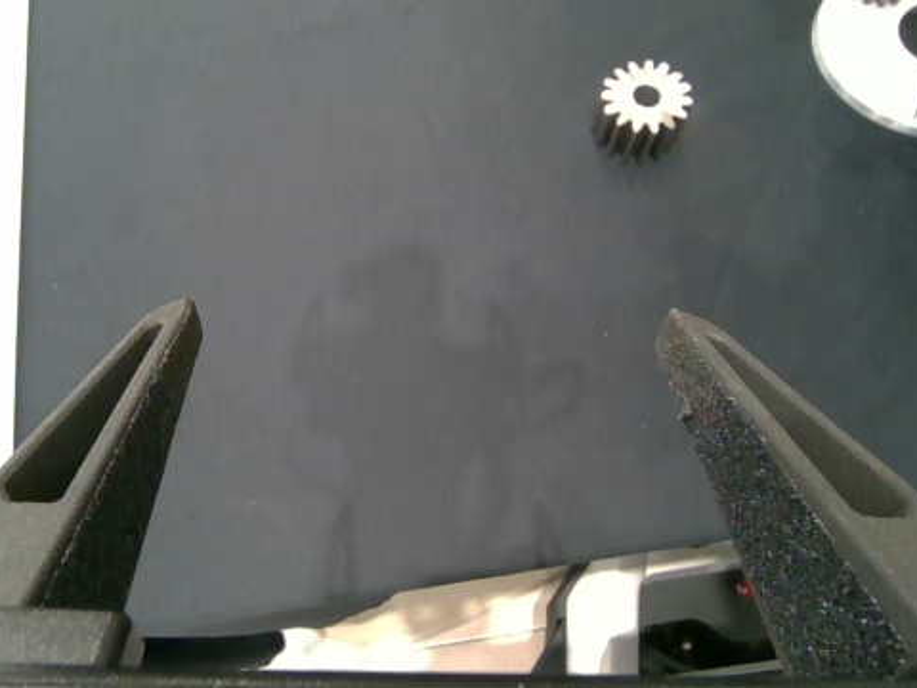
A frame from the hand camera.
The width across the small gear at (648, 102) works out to 4.7 centimeters.
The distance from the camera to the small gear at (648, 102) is 36.5 centimeters.
